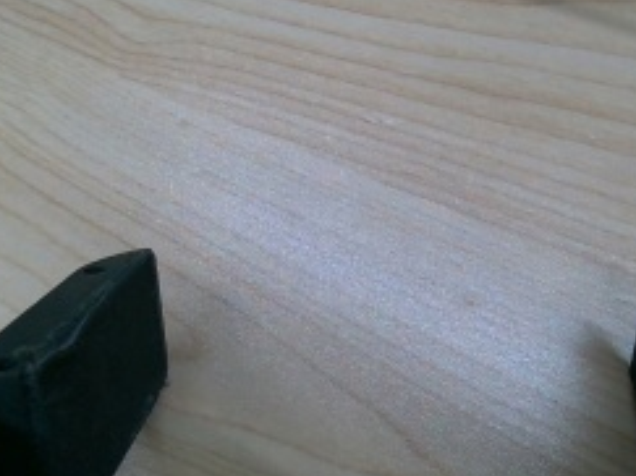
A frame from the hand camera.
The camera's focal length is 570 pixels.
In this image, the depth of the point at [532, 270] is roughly 4 inches.
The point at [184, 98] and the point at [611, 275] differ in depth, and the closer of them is the point at [611, 275].
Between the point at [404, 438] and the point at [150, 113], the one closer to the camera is the point at [404, 438].
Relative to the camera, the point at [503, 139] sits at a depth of 5 inches.
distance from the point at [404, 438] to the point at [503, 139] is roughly 3 inches
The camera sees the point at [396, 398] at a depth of 4 inches.
